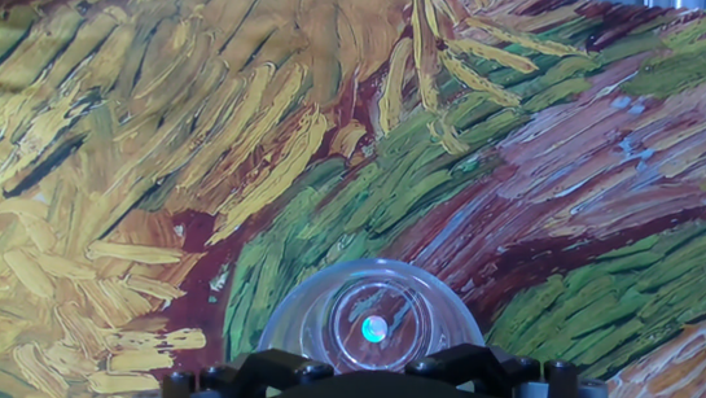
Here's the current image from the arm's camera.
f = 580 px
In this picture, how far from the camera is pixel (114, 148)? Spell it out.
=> three hundred sixty-six millimetres
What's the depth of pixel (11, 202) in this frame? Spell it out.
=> three hundred sixty-six millimetres
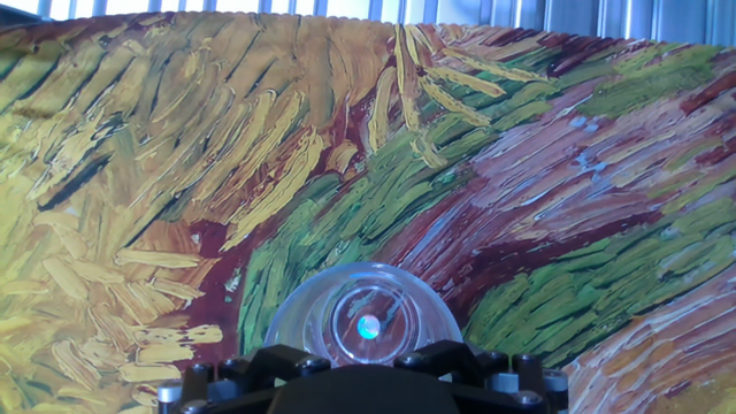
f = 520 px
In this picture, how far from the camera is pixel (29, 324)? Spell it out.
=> three hundred fifty-five millimetres
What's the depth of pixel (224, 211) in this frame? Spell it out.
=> three hundred sixty millimetres
